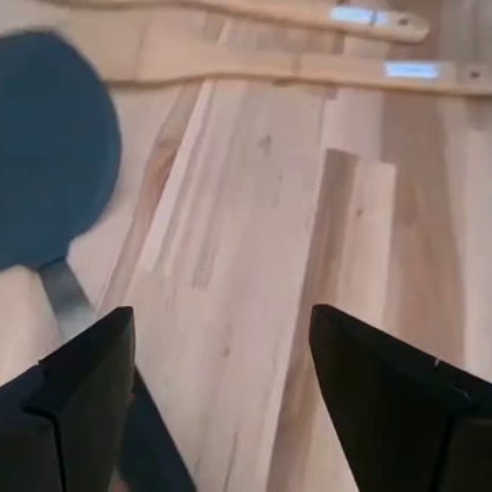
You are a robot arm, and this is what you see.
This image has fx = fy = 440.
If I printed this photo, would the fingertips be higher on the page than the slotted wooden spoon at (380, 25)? No.
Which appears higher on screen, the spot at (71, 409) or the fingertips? The fingertips are higher in the photo.
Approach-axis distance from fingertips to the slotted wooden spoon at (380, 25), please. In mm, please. The slotted wooden spoon at (380, 25): 262 millimetres.
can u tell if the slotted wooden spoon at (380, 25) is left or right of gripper That's right.
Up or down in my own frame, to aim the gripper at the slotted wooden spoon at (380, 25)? Move the gripper up.
